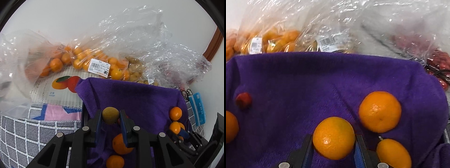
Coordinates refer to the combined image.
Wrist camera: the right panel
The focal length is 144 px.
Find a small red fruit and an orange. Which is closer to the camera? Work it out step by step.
Small red fruit: pixel (244, 100), depth ≈ 16.6 cm
Orange: pixel (334, 138), depth ≈ 10.0 cm
Comparison: 10.0 < 16.6
Closer: orange
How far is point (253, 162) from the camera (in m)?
0.131
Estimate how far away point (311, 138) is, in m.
0.111
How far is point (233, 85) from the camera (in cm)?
20.1
